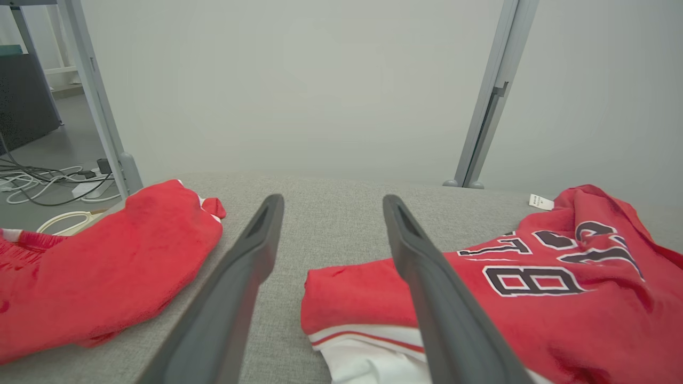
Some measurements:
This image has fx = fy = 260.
[INFO] farther one between the point at (350,356) and the point at (209,258): the point at (209,258)
[INFO] the point at (377,282) depth value: 0.19 m
[INFO] sensor-to-point at (403,188) distance: 0.41 m
[INFO] the point at (482,269) z-depth: 0.21 m
